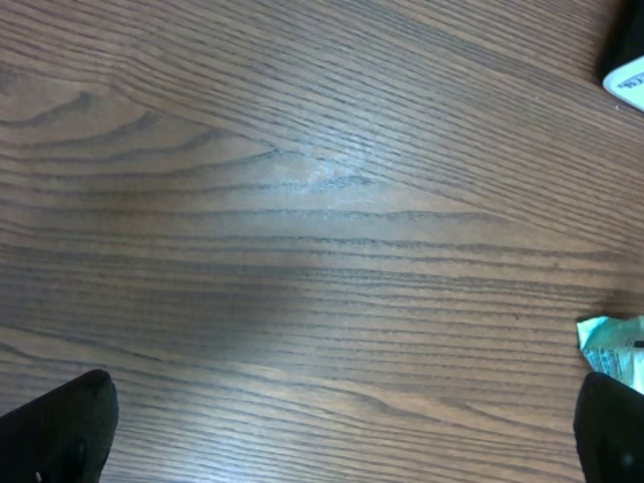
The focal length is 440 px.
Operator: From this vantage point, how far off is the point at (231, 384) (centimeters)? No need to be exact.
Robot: It's about 25 cm away.
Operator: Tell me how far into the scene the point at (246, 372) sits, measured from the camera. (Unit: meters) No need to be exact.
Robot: Roughly 0.25 m from the viewpoint.
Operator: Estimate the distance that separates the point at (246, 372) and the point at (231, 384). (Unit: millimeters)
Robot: Best guess: 10 mm.
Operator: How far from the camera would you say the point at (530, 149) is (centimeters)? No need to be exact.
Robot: Roughly 26 cm.
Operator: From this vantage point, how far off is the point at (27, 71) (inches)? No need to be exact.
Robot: 8 in from the camera.
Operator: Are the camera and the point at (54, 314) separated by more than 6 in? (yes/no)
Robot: yes
